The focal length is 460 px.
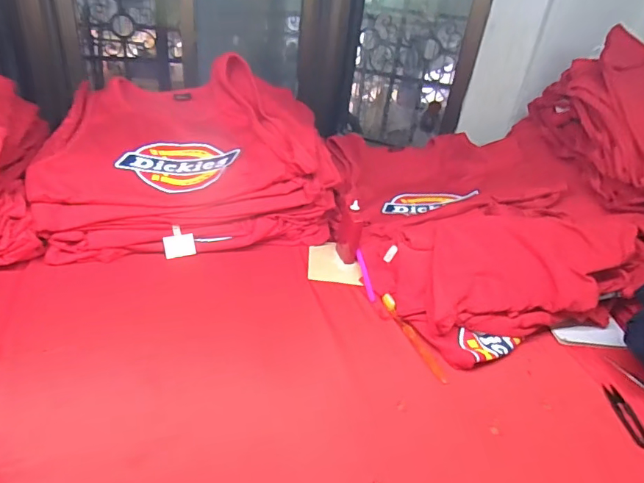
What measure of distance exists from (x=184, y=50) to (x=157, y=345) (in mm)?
1115

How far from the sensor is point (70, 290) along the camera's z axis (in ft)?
2.40

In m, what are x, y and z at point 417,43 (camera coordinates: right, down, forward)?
(0.315, -0.660, 1.577)

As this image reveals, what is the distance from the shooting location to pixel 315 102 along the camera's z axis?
1.57 metres

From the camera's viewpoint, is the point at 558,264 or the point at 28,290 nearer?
the point at 28,290

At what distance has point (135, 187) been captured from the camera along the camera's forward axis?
2.642ft

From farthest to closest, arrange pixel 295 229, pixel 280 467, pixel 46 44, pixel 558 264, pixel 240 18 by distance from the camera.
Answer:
pixel 240 18 → pixel 46 44 → pixel 295 229 → pixel 558 264 → pixel 280 467

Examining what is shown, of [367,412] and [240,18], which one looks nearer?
[367,412]

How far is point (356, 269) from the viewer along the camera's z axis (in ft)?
2.87

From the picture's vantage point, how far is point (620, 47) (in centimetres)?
101.7

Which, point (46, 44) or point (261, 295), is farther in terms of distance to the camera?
point (46, 44)

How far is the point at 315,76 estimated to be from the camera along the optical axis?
60.24 inches

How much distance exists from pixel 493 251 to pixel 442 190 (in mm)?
383

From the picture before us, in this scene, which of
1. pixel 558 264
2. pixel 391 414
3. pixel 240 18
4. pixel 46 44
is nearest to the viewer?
pixel 391 414

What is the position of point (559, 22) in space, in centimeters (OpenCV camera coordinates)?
(58.1, -54.0, 119.9)

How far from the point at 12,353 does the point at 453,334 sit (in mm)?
646

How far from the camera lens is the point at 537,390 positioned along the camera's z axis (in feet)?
2.30

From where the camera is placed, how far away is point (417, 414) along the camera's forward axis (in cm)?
62.5

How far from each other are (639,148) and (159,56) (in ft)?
4.46

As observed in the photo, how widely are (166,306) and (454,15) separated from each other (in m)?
1.29

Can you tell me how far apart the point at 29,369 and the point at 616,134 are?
1.07 meters

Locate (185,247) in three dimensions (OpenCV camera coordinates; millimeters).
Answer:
(-255, 11, 834)

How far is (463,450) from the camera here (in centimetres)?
59.9
